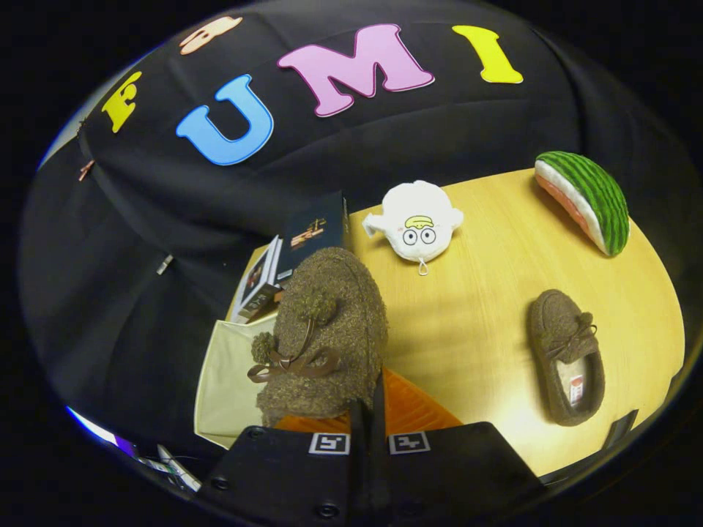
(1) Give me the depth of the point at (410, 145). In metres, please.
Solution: I'd estimate 0.616 metres.
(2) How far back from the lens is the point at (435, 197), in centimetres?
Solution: 44.0 centimetres or so.
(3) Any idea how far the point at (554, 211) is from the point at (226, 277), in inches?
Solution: 49.3 inches
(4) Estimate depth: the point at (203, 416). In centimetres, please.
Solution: The point at (203, 416) sits about 26.2 centimetres away.
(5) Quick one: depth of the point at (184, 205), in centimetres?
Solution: Approximately 76.7 centimetres.
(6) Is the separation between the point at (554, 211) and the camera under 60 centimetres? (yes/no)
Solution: yes
